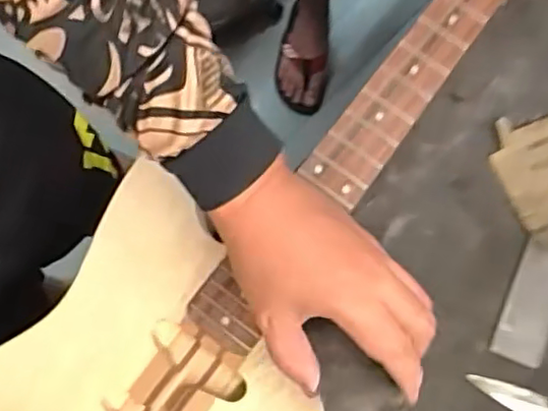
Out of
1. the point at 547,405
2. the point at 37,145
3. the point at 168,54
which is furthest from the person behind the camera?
the point at 37,145

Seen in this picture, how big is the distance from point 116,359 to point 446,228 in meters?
0.283

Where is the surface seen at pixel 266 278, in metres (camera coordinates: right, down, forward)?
(-0.004, 0.045, 0.389)

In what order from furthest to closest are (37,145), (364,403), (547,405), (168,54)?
(37,145)
(547,405)
(364,403)
(168,54)

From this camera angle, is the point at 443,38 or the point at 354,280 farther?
the point at 443,38

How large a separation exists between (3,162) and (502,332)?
1.572ft

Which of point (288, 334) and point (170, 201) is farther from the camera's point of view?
point (170, 201)

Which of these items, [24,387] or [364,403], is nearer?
[364,403]

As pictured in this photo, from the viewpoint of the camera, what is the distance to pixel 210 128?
1.216 ft

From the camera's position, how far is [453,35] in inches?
19.96

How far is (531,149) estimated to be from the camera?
1.706ft

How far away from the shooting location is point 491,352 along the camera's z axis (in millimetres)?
494

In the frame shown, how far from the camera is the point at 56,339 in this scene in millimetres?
488

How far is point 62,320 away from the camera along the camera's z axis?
49.0cm

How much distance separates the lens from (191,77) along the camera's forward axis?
0.361 m

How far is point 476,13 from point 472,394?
1.005ft

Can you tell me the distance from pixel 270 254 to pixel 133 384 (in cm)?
17.9

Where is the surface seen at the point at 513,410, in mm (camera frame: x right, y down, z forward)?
(187, 160, 484)

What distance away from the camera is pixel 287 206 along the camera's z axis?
0.388 metres

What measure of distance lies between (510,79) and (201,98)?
1.001 ft

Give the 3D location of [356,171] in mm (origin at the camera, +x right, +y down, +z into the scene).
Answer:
(65, -27, 496)

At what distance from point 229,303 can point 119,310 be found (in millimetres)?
87

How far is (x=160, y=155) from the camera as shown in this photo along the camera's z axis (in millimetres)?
379
